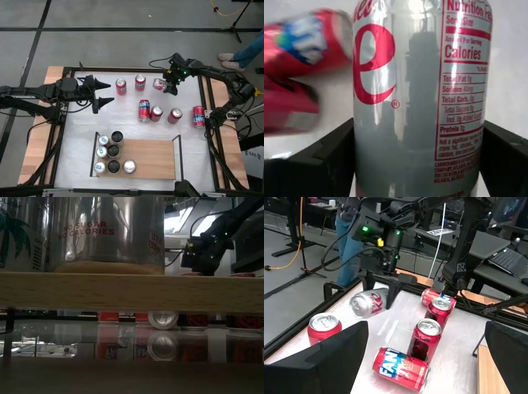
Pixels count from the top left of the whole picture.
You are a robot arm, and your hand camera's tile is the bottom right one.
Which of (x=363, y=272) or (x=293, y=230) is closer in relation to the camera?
(x=363, y=272)

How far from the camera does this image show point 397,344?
503 mm

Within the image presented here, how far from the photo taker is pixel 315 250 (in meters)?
2.82

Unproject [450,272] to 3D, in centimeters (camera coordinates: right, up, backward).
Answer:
(19.5, 8.1, -61.9)

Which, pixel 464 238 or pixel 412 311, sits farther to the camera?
pixel 412 311

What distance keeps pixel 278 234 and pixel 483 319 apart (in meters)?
3.55

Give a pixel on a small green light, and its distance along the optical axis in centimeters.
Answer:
(364,229), 39.0 centimeters

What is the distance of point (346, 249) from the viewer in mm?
1723

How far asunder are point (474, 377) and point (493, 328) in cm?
42.8

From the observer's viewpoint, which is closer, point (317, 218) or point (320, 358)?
point (320, 358)

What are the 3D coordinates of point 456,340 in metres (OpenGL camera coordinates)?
(0.192, -0.141, -0.546)

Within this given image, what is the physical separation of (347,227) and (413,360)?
1.60 meters

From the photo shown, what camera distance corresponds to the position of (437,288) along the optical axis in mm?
749

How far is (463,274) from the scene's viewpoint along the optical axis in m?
0.61

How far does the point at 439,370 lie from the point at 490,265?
748 mm

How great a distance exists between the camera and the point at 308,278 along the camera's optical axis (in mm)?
2154

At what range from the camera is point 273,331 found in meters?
1.46

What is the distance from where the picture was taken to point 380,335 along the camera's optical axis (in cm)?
51.9
